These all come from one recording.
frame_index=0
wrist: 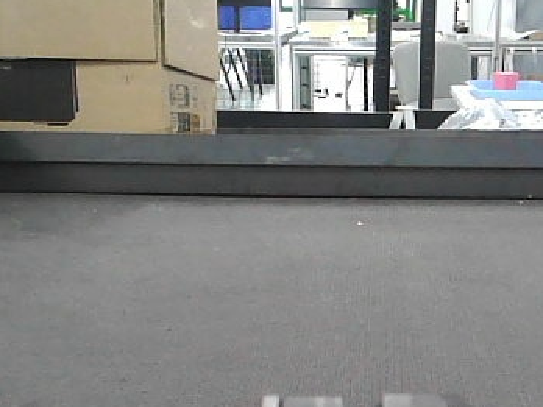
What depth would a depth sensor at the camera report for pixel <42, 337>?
22 in

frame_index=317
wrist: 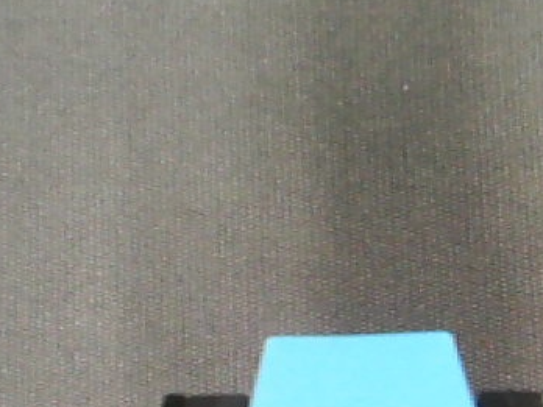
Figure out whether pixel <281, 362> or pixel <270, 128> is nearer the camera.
pixel <281, 362>

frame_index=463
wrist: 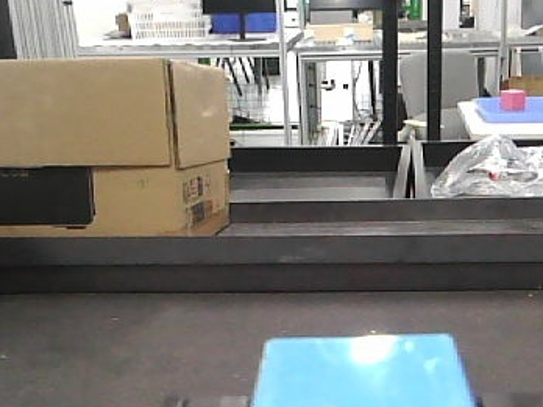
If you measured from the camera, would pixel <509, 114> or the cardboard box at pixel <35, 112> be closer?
the cardboard box at pixel <35, 112>

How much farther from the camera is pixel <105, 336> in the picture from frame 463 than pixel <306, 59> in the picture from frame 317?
25 in

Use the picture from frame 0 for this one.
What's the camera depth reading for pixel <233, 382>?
19 in

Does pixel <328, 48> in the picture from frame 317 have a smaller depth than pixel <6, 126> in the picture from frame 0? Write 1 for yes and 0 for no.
1

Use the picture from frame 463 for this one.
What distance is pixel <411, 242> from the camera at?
36 in

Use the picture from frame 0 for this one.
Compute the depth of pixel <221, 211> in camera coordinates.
35 in

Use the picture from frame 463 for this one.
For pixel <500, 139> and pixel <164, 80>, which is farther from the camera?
pixel <500, 139>

